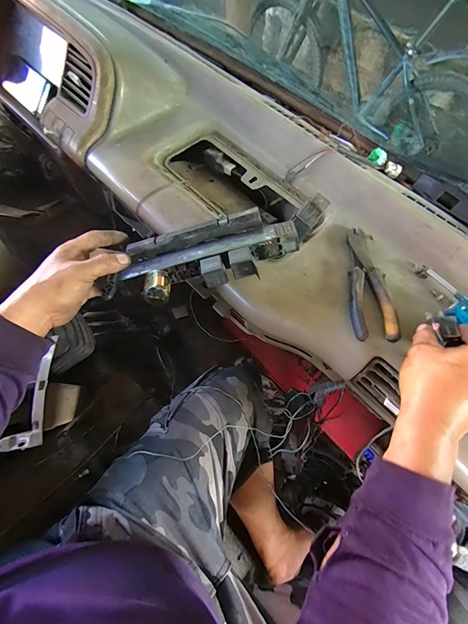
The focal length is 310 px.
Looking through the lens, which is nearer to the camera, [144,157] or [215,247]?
[215,247]

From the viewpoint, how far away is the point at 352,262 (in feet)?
1.40

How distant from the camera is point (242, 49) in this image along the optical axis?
62.5 centimetres

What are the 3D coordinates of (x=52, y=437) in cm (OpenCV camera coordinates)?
(-31.0, 21.4, 52.1)

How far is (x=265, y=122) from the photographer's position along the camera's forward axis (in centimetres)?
50.7

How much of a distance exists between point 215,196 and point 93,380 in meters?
0.45

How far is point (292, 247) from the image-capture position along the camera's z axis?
410mm

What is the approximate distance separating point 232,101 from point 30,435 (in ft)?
2.01

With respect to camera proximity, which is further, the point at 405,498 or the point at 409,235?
the point at 409,235

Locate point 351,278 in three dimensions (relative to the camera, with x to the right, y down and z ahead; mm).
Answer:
(158, -45, 410)

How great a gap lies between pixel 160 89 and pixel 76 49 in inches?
5.37

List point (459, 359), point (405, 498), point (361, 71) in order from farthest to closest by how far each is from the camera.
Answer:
point (361, 71) → point (459, 359) → point (405, 498)

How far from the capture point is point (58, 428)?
53.1 cm

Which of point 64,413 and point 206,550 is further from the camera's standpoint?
point 64,413

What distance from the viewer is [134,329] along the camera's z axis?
78.8cm

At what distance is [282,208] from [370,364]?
0.990 ft

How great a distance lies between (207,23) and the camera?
0.64m

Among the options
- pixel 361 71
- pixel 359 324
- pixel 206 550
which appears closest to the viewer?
pixel 359 324

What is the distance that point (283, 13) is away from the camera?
1.70 metres

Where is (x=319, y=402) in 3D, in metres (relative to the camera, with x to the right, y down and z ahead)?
(0.158, 0.166, 0.562)

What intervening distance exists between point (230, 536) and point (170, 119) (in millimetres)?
870

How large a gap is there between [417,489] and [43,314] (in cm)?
41.1

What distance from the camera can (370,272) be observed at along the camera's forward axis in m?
0.41
